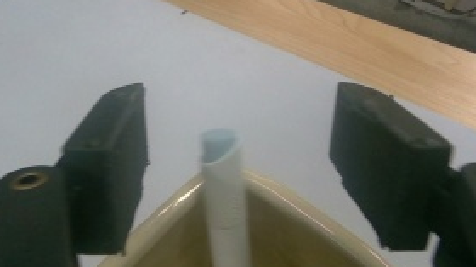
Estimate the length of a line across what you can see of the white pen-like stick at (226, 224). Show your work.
Real size ≈ 1.2 cm
Endpoints: (207, 226), (246, 222)
Size in the image = √((246 − 207)² + (226 − 222)²) = 39 px
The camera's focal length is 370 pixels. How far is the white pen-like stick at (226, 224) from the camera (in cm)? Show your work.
Depth = focal length × real size ÷ size in the image = 370 × 1.2 ÷ 39 = 11.4 cm
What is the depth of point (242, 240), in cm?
11.3
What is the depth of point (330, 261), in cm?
11.4
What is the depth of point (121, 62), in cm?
31.7
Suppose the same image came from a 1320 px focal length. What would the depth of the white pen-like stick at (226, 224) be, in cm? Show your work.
Depth = focal length × real size ÷ size in the image = 1320 × 1.2 ÷ 39 = 40.6 cm
